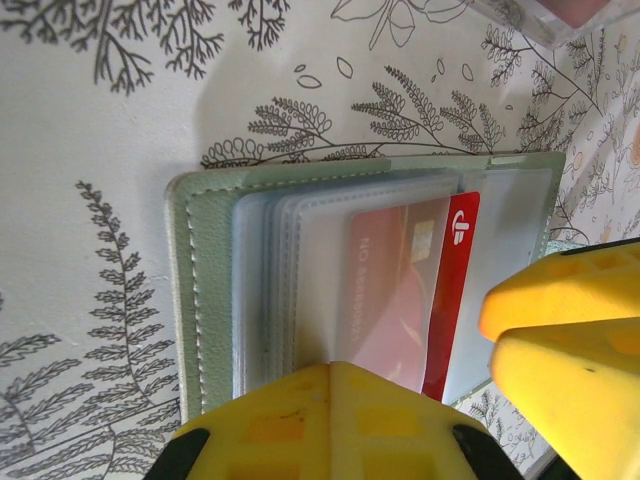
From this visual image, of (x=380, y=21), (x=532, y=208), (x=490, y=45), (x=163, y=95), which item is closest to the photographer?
(x=163, y=95)

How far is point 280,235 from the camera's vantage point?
0.250 ft

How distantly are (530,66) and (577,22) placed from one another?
17 mm

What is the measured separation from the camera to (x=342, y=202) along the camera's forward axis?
8.3cm

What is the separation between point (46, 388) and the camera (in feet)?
0.222

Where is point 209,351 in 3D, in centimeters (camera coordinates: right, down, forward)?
(-2.4, 2.3, 8.2)

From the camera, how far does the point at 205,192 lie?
0.073m

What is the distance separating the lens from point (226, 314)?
8.2 centimetres

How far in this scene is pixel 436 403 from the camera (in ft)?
0.232

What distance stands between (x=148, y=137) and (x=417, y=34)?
0.071m

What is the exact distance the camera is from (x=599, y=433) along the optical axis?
8.1cm

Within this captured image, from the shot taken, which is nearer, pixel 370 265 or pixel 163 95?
pixel 163 95

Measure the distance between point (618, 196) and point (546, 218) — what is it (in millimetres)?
114

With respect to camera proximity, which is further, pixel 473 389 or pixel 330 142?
pixel 473 389

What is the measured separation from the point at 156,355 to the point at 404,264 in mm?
63

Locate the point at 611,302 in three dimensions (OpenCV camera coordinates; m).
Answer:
(0.084, 0.018, 0.112)

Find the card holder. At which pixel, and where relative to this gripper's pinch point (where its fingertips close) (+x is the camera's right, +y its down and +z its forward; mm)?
(205, 300), offset (-25, -22, -16)

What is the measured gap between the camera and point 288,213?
2.95 inches
